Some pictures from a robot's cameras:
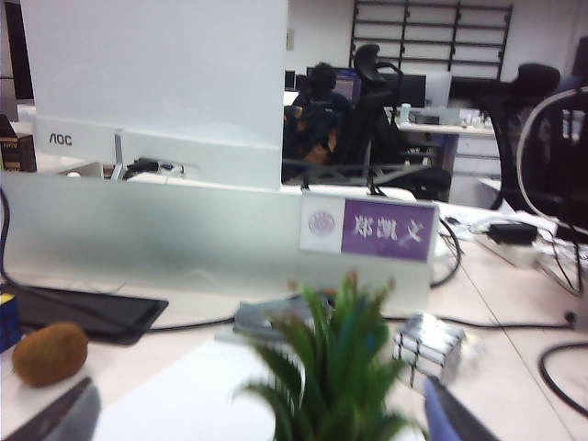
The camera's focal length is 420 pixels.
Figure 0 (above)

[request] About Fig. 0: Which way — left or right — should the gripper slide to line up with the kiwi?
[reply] Left.
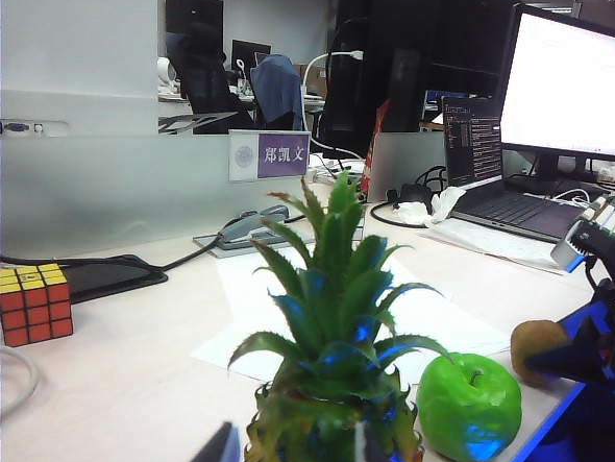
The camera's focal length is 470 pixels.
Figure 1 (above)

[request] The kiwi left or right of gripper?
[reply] Right.
